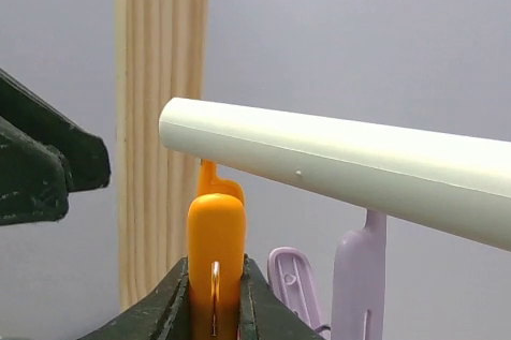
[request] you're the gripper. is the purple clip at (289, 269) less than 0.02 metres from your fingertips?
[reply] Nope.
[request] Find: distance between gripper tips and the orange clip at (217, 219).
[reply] 4.4 centimetres.
